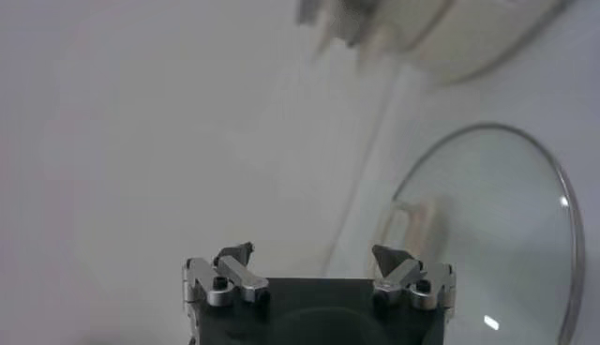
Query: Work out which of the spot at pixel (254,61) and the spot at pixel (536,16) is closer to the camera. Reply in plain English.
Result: Between the spot at pixel (254,61) and the spot at pixel (536,16), the one that comes first in depth is the spot at pixel (536,16).
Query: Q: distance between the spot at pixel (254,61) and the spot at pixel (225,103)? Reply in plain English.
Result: Between the spot at pixel (254,61) and the spot at pixel (225,103), the distance is 10.2cm.
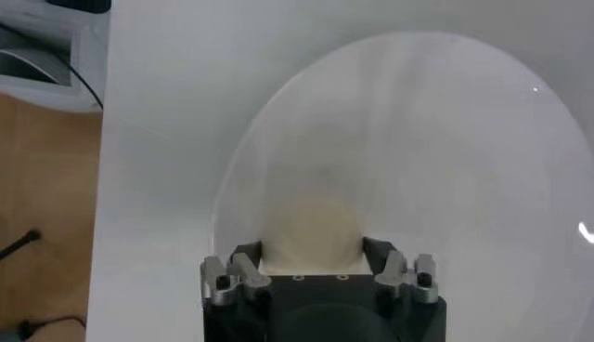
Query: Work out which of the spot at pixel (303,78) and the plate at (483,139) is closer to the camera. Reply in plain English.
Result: Between the spot at pixel (303,78) and the plate at (483,139), the one that comes first in depth is the spot at pixel (303,78).
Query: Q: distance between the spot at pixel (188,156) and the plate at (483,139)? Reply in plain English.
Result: Between the spot at pixel (188,156) and the plate at (483,139), the distance is 22.9cm.
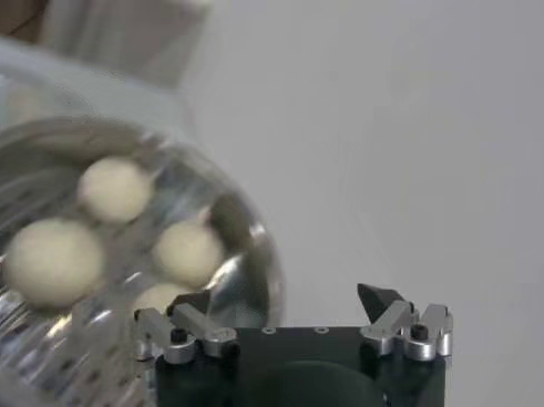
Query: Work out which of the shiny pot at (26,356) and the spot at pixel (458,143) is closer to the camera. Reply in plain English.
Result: Between the shiny pot at (26,356) and the spot at pixel (458,143), the one that comes first in depth is the shiny pot at (26,356).
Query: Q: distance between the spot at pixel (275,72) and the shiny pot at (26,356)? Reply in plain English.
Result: Between the spot at pixel (275,72) and the shiny pot at (26,356), the distance is 58.3cm.
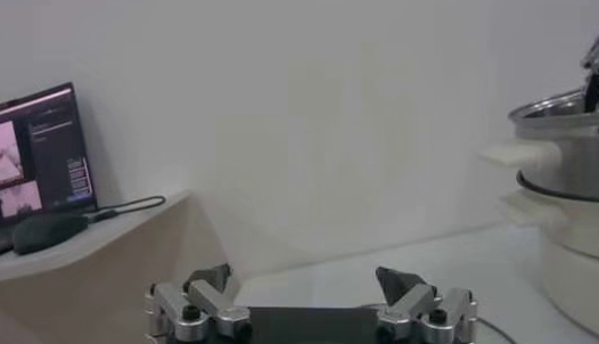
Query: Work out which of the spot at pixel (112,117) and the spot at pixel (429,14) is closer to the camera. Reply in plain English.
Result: Between the spot at pixel (112,117) and the spot at pixel (429,14), the one that comes first in depth is the spot at pixel (429,14).
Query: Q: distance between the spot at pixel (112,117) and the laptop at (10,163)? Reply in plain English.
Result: Between the spot at pixel (112,117) and the laptop at (10,163), the distance is 23.5cm.
